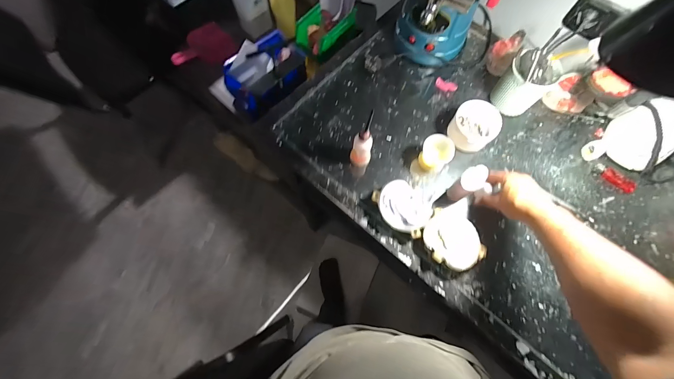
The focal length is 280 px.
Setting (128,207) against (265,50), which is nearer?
(265,50)

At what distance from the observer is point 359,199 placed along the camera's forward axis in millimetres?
599

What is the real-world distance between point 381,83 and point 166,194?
1.325 meters

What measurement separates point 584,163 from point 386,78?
48.1 cm

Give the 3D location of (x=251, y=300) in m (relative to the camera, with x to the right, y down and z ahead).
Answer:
(-0.383, 0.495, 1.275)

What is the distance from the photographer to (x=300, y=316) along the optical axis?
123.1 cm

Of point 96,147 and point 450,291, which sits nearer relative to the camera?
point 450,291

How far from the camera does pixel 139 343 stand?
1194 mm

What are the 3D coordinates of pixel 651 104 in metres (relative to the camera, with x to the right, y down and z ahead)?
(0.642, -0.174, 0.580)

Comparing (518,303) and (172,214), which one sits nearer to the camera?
(518,303)

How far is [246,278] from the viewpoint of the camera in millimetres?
1299

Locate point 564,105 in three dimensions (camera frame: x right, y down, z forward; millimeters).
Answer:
(523, -193, 656)

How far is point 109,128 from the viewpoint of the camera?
109.4 centimetres

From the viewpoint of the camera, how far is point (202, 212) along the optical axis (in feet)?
4.413

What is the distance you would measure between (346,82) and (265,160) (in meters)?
0.563

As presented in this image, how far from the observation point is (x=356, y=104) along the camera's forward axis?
67.1 centimetres

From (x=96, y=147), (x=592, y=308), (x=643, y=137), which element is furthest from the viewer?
(x=96, y=147)

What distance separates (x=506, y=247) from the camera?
0.566m

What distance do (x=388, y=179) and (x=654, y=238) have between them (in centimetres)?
54.4

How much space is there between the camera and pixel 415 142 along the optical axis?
639 millimetres

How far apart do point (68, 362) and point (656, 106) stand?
6.473 ft

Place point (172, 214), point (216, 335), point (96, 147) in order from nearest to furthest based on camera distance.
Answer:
1. point (96, 147)
2. point (216, 335)
3. point (172, 214)

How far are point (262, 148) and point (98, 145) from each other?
24.42 inches
